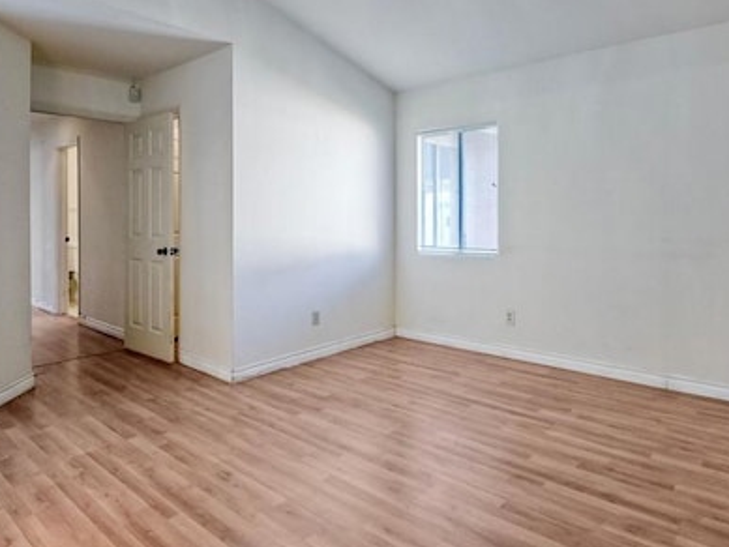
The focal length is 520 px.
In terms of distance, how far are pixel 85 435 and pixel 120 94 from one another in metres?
2.87

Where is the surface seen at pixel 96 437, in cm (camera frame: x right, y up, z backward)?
(-141, -85, -287)

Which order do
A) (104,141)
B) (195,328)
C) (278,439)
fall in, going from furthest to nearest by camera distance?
(104,141), (195,328), (278,439)

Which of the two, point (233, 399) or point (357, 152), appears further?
point (357, 152)

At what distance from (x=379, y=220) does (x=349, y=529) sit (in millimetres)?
3216

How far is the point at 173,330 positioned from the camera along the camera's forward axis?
167 inches

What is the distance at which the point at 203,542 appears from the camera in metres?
1.94

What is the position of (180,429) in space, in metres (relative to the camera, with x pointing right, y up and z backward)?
(-1.00, -0.85, -2.95)

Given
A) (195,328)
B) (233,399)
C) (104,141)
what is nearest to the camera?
(233,399)

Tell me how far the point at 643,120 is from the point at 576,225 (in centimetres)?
85

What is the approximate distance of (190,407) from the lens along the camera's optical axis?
3.29 m

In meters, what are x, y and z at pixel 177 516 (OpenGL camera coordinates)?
(-0.72, -0.93, -2.11)

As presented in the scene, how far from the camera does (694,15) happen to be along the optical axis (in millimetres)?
2963

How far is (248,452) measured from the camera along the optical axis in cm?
265

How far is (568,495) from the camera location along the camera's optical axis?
2162 millimetres

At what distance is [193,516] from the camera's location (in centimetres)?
211

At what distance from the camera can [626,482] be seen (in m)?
2.25

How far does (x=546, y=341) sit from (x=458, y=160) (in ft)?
5.88

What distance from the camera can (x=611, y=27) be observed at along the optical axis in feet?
10.6

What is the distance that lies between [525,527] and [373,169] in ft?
11.2

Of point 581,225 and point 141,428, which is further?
point 581,225

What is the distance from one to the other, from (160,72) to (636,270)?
3972 millimetres

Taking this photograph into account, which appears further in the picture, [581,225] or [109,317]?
[109,317]
